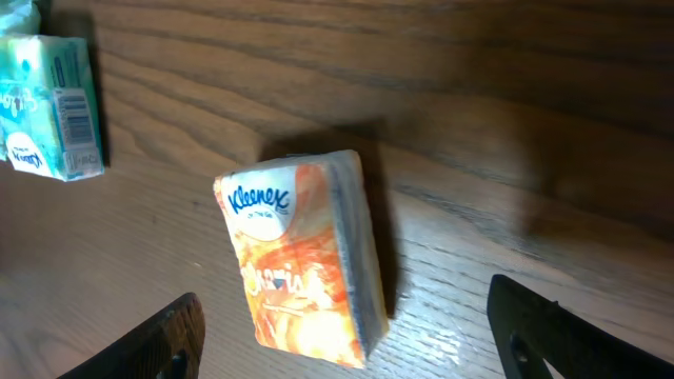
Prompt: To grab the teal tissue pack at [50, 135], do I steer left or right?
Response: Looks like left.

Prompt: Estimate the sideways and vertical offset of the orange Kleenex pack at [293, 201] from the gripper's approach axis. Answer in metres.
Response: Move the gripper 0.013 m left and 0.021 m up.

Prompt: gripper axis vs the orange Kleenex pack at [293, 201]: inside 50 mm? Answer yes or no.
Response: Yes

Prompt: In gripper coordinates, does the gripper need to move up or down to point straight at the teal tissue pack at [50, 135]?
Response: To aim directly at the teal tissue pack at [50, 135], the end effector must shift, in its own frame, up.

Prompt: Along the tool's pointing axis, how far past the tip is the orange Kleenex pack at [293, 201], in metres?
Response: That'd be 0.027 m.

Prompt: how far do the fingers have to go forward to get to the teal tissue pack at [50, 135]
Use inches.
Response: About 3.9 in.

